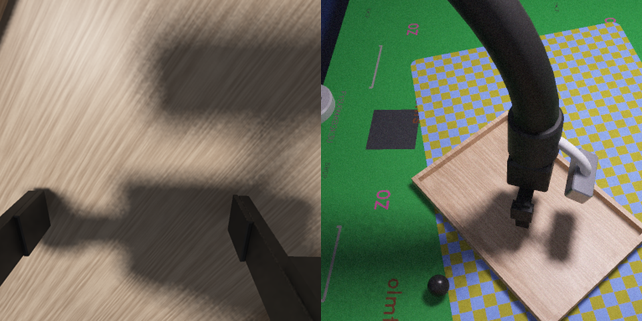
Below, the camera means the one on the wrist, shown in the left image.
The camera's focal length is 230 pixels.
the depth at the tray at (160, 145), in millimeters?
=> 99 mm
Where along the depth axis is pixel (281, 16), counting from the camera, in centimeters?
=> 8.1 cm
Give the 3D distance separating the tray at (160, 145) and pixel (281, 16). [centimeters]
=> 6.4 cm
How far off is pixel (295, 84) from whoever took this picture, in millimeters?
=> 90 mm
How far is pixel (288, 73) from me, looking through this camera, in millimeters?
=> 88 mm
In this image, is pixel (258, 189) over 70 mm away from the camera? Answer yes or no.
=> yes
